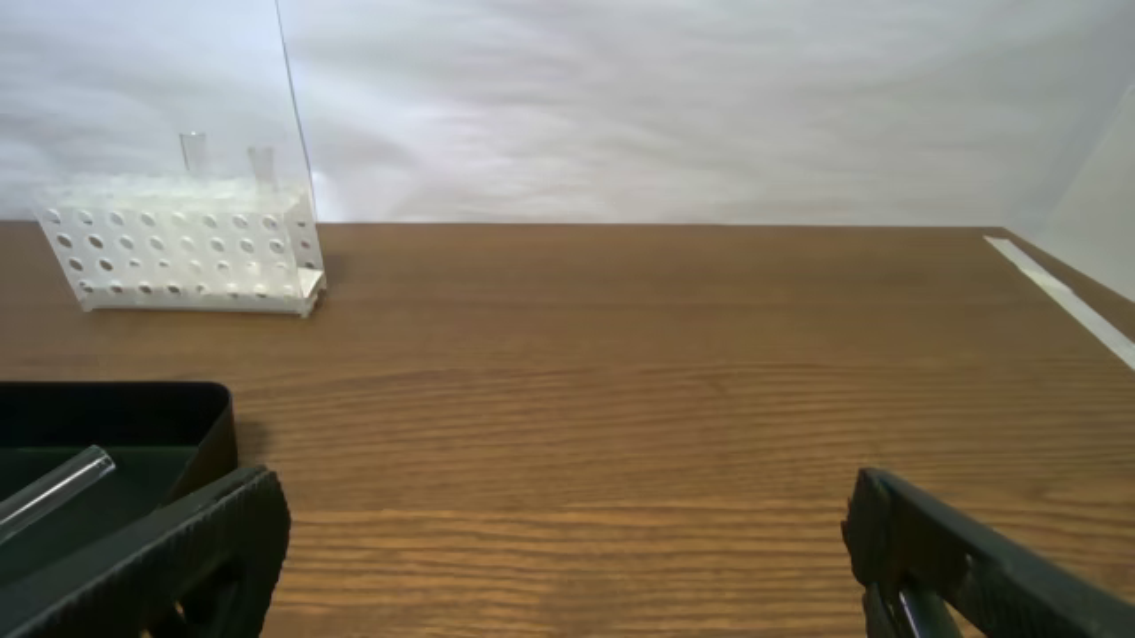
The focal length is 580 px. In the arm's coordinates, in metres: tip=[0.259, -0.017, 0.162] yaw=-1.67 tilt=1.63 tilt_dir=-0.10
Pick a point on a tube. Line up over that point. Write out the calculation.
Tube: pixel (52, 488)
Going straight down, the gripper lands: below the picture
Gap right in the picture ≈ -0.273 m
Gap up in the picture ≈ 0.125 m
Picture right, in the arm's axes = (cos(yaw), sin(yaw)) = (cos(-1.67), sin(-1.67)) = (-0.099, -0.995)
Picture up, in the arm's axes = (-sin(yaw), cos(yaw)) = (0.995, -0.099)
Move = gap right × picture right + gap up × picture up = -0.273 × (-0.099, -0.995) + 0.125 × (0.995, -0.099) = (0.151, 0.259) m
Goal = tip + move = (0.259, -0.017) + (0.151, 0.259) = (0.410, 0.242) m
Distance to move = √(0.151² + 0.259²) = 0.300 m
Lined up already (within 0.02 m)? 0.300 ≥ 0.02, so no
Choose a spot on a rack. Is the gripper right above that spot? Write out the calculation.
Rack: pixel (183, 257)
Going straight down, the gripper lands: below the picture
Gap right in the picture ≈ -0.306 m
Gap up in the picture ≈ 0.306 m
Picture right, in the arm's axes = (cos(yaw), sin(yaw)) = (cos(-1.67), sin(-1.67)) = (-0.099, -0.995)
Picture up, in the arm's axes = (-sin(yaw), cos(yaw)) = (0.995, -0.099)
Move = gap right × picture right + gap up × picture up = -0.306 × (-0.099, -0.995) + 0.306 × (0.995, -0.099) = (0.335, 0.274) m
Goal = tip + move = (0.259, -0.017) + (0.335, 0.274) = (0.594, 0.257) m
Distance to move = √(0.335² + 0.274²) = 0.433 m
Lined up (within 0.02 m)? 0.433 ≥ 0.02, so no
